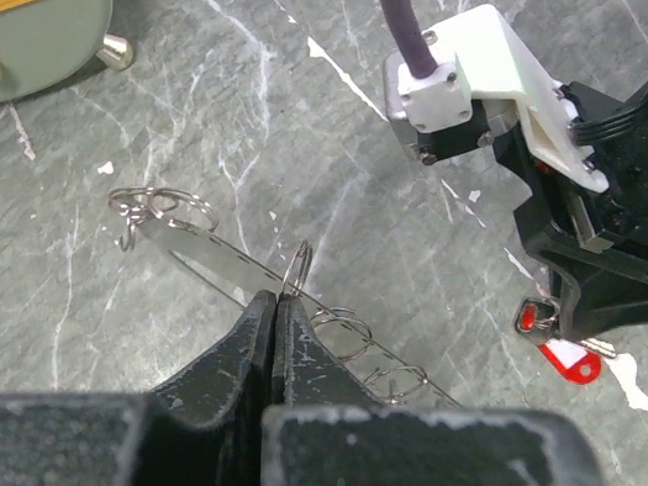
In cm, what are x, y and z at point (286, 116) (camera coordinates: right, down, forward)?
(-2.7, -9.0, 37.8)

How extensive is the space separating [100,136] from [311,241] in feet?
0.621

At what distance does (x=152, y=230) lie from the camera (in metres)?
0.362

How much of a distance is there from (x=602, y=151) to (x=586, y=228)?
3.0 centimetres

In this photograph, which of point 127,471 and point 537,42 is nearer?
point 127,471

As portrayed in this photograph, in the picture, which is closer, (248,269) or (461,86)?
(461,86)

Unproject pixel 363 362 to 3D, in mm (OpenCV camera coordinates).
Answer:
(23, 69, 309)

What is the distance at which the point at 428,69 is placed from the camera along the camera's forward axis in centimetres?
16.9

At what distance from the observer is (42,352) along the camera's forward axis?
0.340 m

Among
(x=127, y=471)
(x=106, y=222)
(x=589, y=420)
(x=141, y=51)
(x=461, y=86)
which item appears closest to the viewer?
(x=127, y=471)

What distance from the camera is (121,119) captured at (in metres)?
0.400

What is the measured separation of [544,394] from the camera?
289mm

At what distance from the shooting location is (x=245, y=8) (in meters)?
0.422

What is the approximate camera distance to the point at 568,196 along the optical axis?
0.626ft

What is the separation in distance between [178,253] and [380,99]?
0.174 metres

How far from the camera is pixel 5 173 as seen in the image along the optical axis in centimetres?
39.9

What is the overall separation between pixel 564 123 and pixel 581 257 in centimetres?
4.9

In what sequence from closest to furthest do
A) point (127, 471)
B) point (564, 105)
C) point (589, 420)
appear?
point (127, 471) → point (564, 105) → point (589, 420)

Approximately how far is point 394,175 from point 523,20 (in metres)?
0.151

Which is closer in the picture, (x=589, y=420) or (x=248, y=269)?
(x=589, y=420)

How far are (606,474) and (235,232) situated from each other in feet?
0.815

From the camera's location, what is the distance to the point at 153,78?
41.1 centimetres

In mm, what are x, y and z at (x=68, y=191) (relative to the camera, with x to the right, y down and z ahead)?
(-188, -38, 384)
